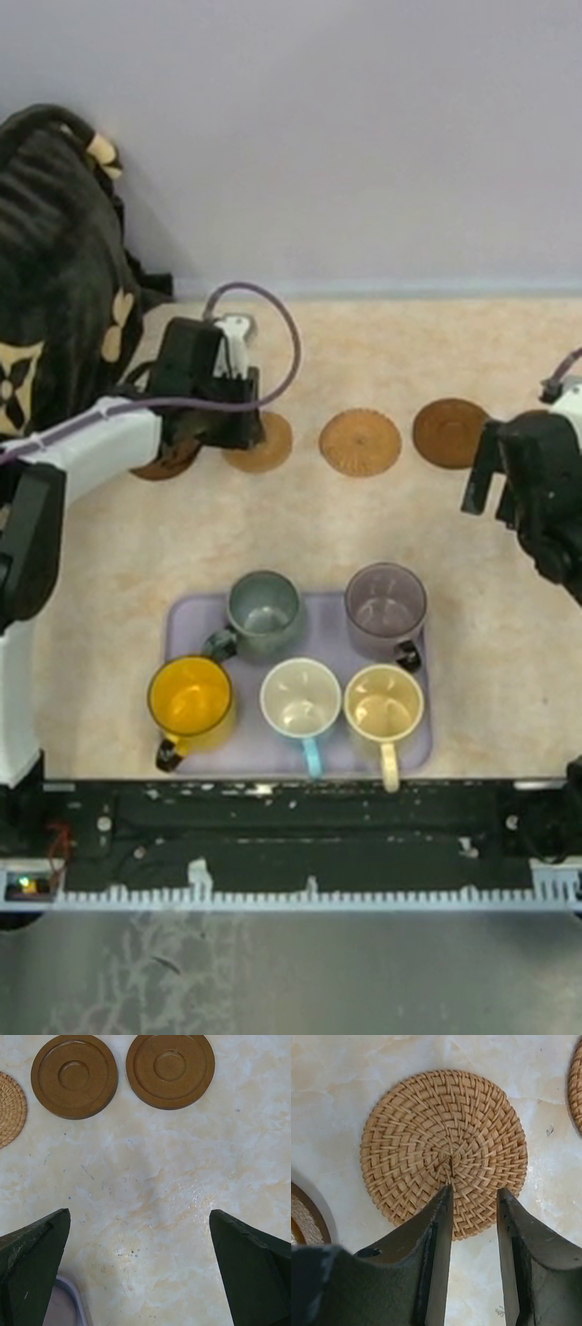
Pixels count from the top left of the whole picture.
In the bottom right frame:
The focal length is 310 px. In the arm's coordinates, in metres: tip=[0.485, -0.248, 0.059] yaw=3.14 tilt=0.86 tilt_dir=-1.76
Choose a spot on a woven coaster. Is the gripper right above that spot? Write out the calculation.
Woven coaster: pixel (444, 1152)
Spot straight below the gripper: (464, 1187)
Error right in the image ≈ -0.012 m
Error up in the image ≈ 0.021 m
Image right, in the arm's axes = (cos(yaw), sin(yaw)) = (cos(3.14), sin(3.14)) = (-1.000, 0.002)
Image up, in the arm's axes = (-sin(yaw), cos(yaw)) = (-0.002, -1.000)
Move = error right × image right + error up × image up = -0.012 × (-1.000, 0.002) + 0.021 × (-0.002, -1.000) = (0.012, -0.021) m
Target = tip + move = (0.485, -0.248) + (0.012, -0.021) = (0.497, -0.269) m
Length of the move = √(0.012² + (-0.021)²) = 0.024 m
Lined up (within 0.02 m)? 0.024 ≥ 0.02, so no
